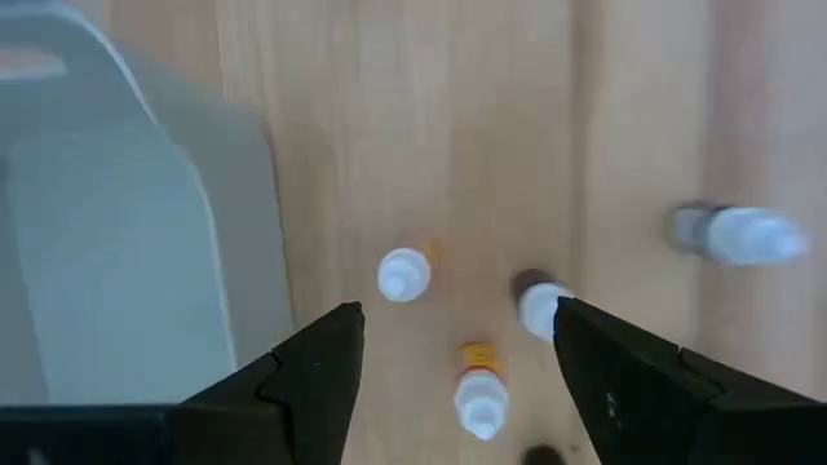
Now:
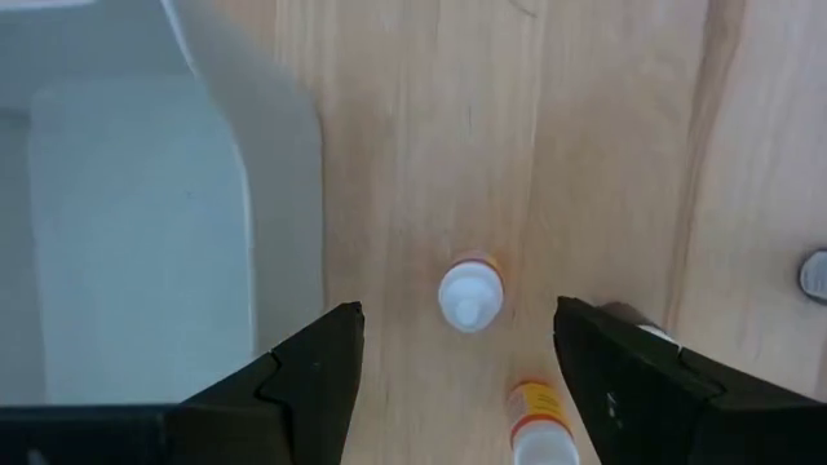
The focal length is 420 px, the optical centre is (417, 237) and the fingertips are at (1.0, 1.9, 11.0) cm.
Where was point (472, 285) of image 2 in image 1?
[405, 265]
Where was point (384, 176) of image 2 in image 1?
[329, 185]
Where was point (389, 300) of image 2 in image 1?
[347, 288]
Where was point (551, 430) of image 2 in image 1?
[485, 377]
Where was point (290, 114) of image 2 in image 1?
[240, 139]
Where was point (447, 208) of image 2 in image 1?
[385, 206]
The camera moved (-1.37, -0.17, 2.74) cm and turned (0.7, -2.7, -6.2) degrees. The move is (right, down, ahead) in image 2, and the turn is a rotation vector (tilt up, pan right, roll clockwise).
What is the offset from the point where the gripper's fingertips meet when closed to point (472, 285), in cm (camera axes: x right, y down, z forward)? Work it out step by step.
Match in image 1: (405, 265)
Lens distortion: small
Corrected for the turn = (405, 265) rotated by (-0.7, 2.7, 6.2) degrees = (422, 270)
Shift in x = 422 - 472 = -50 px
Pixels from centre = 422 - 417 = 5 px
Depth = (focal length * move right - pixels from centre * move ahead) / shift = (420 * (-1.37) - 5 * 2.74) / (-50) = (-575.4 - 13.7) / (-50) = -589.1 / (-50) = 11.8 cm
Right of the camera = (x - centre x) * depth / focal length = (472 - 417) * 11.8 / 420 = 1.5 cm
Down from the camera = (y - centre y) * depth / focal length = (285 - 237) * 11.8 / 420 = 1.3 cm
From the fingertips = (right, down, depth) - fingertips = (1.5, 1.3, 11.8) - (1.0, 1.9, 11.0) = (0.5, -0.6, 0.8) cm
Between the fingers? maybe
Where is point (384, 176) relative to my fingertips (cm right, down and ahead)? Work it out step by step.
Match in image 1: (329, 185)
Lens distortion: small
Corrected for the turn = (329, 185) rotated by (-0.7, 2.7, 6.2) degrees = (355, 183)
Shift in x = 355 - 384 = -29 px
Pixels from centre = 355 - 417 = -62 px
Depth = (focal length * move right - pixels from centre * move ahead) / shift = (420 * (-1.37) - (-62) * 2.74) / (-29) = (-575.4 - (-169.88)) / (-29) = -405.52 / (-29) = 14.0 cm
Right of the camera = (x - centre x) * depth / focal length = (384 - 417) * 14.0 / 420 = -1.1 cm
Down from the camera = (y - centre y) * depth / focal length = (176 - 237) * 14.0 / 420 = -2.0 cm
From the fingertips = (right, down, depth) - fingertips = (-1.1, -2.0, 14.0) - (1.0, 1.9, 11.0) = (-2.1, -3.9, 3.0) cm
Between the fingers? no
